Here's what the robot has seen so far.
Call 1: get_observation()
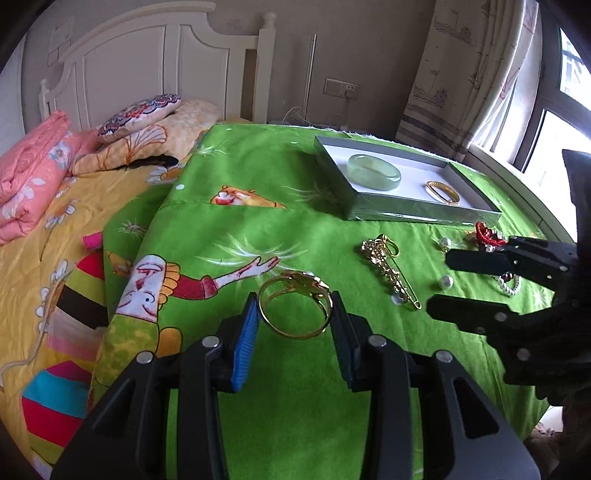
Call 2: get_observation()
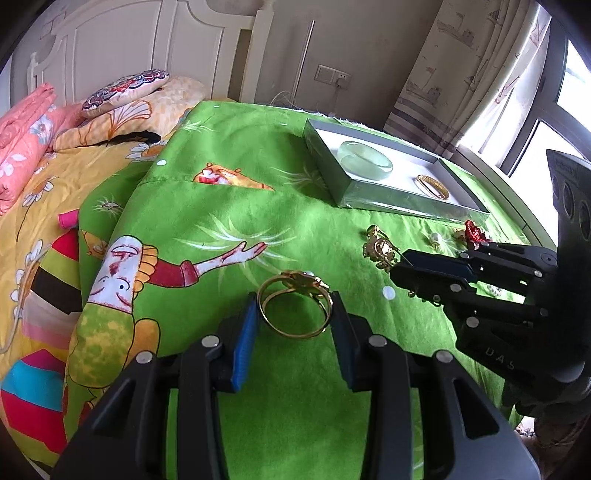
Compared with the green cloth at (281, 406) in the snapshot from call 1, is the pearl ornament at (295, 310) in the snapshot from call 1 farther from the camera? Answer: Yes
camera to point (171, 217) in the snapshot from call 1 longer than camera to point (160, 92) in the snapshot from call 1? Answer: No
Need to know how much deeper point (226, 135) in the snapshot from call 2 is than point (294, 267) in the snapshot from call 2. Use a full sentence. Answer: How much farther point (226, 135) in the snapshot from call 2 is than point (294, 267) in the snapshot from call 2 from the camera: 115 mm.
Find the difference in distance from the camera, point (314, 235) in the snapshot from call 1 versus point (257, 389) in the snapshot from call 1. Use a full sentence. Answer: How much farther point (314, 235) in the snapshot from call 1 is than point (257, 389) in the snapshot from call 1 from the camera: 93 mm.
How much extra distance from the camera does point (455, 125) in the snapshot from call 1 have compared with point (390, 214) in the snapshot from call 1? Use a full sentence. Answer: The depth of point (455, 125) in the snapshot from call 1 exceeds that of point (390, 214) in the snapshot from call 1 by 432 mm.
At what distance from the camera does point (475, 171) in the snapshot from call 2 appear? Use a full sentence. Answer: Point (475, 171) in the snapshot from call 2 sits 568 mm from the camera.
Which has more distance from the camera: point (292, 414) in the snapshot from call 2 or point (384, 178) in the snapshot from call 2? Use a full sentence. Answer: As for point (384, 178) in the snapshot from call 2 and point (292, 414) in the snapshot from call 2, the farther away is point (384, 178) in the snapshot from call 2.
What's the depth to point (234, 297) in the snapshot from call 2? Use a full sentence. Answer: The z-distance from the camera to point (234, 297) in the snapshot from call 2 is 129 mm.
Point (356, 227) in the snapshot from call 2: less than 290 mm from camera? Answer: Yes
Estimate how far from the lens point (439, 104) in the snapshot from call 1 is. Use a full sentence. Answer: The photo places point (439, 104) in the snapshot from call 1 at a depth of 666 mm.
